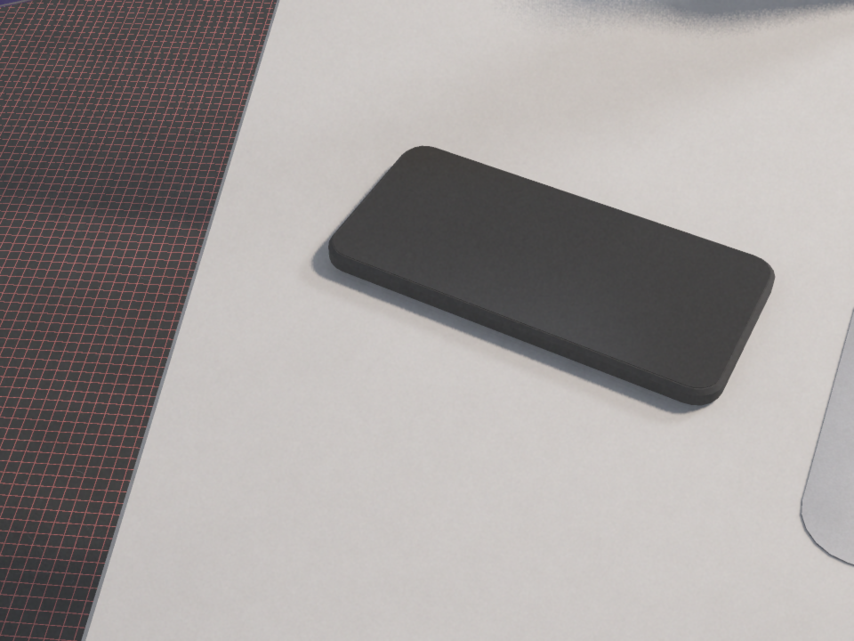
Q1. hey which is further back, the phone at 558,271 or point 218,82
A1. Point 218,82, by depth.

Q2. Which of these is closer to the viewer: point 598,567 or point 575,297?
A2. I'd say point 598,567.

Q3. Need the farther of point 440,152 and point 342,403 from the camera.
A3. The more distant is point 440,152.

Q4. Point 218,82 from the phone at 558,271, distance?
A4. Roughly 117.1 centimeters in a straight line.

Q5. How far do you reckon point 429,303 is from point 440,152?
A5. That's roughly 7.8 centimeters.

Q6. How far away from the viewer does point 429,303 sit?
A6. The camera is 44.4 centimeters from point 429,303.

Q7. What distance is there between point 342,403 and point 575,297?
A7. The distance is about 9.1 centimeters.

